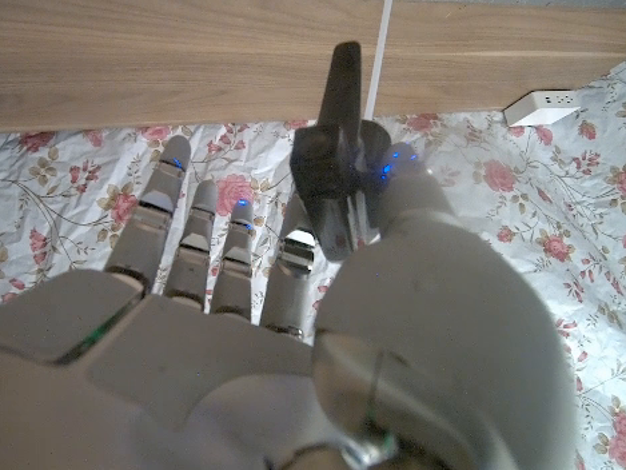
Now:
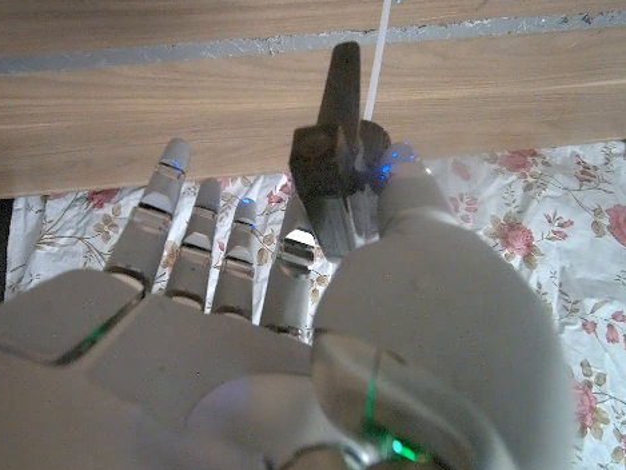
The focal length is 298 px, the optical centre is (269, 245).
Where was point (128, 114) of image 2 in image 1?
[62, 44]
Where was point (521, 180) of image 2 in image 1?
[423, 138]
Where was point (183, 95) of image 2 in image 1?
[117, 28]
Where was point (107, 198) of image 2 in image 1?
[42, 142]
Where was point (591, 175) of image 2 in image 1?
[476, 136]
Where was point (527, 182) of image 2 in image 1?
[428, 140]
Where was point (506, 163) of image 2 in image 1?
[413, 124]
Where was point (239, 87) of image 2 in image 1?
[172, 25]
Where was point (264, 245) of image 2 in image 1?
hidden
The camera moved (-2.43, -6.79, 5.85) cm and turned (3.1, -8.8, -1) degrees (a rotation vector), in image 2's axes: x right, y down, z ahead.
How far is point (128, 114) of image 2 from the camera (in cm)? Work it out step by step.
Match in image 1: (62, 44)
Lens distortion: small, but non-square pixels can throw off triangulation
Depth by eye: about 36.1 cm
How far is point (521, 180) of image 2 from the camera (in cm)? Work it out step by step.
Match in image 1: (423, 138)
Lens distortion: small, but non-square pixels can throw off triangulation
Depth by eye: about 55.7 cm
